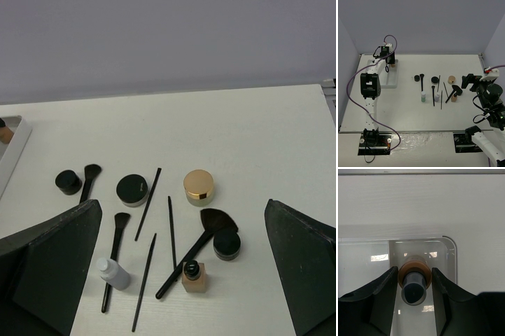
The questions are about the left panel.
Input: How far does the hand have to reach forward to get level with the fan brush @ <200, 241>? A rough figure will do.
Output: That'd be 0.14 m.
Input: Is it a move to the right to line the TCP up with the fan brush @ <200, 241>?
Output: Yes.
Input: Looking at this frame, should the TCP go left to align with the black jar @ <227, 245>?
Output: No.
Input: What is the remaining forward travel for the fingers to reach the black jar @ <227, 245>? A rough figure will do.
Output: Approx. 0.12 m.
